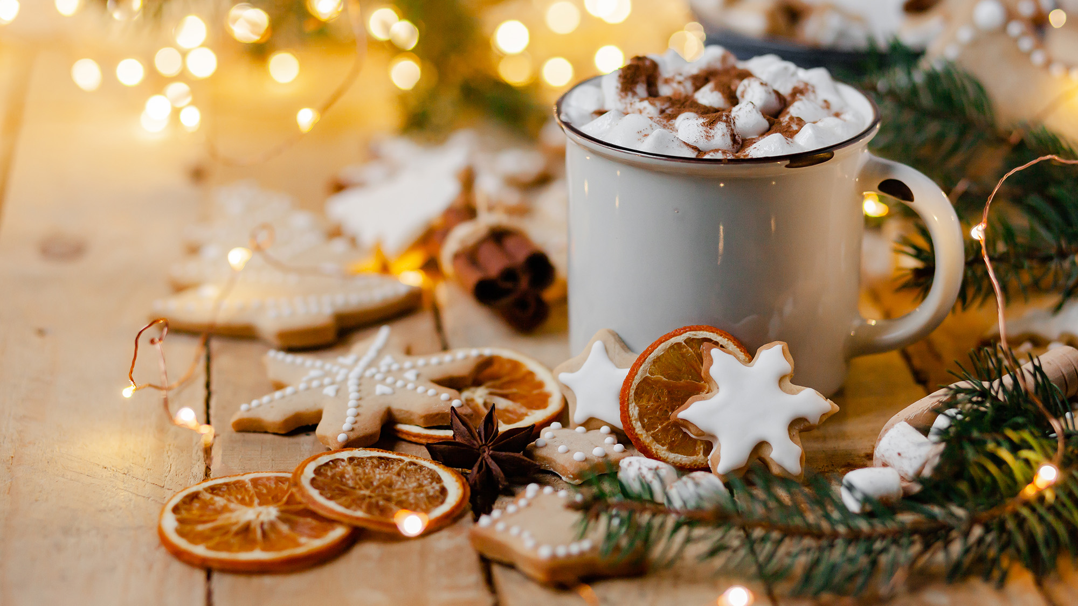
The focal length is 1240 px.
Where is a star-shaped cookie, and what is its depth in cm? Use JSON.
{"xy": [752, 412], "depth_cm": 34.2}
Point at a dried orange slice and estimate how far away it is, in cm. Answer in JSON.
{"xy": [248, 525], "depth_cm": 33.0}
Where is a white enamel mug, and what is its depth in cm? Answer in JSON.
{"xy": [744, 246], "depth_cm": 35.0}
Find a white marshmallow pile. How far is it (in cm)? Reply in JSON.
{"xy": [727, 121], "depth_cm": 34.7}
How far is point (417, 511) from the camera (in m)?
0.335
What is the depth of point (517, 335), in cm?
43.6
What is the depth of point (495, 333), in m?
0.438
